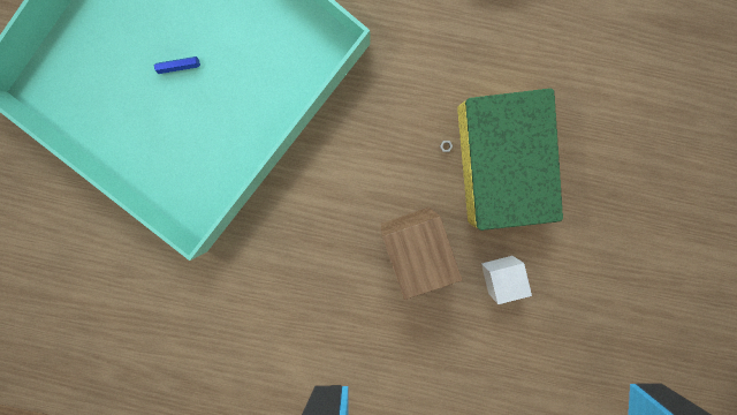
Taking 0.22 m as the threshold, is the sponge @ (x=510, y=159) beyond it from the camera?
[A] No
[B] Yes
B
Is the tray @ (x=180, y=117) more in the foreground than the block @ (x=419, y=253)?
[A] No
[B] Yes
A
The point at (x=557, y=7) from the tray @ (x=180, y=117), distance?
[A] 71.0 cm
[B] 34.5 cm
B
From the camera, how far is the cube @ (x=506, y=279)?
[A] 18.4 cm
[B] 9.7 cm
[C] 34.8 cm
C
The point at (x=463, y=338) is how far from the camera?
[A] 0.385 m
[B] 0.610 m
A
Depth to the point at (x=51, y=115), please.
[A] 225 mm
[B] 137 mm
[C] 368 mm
C
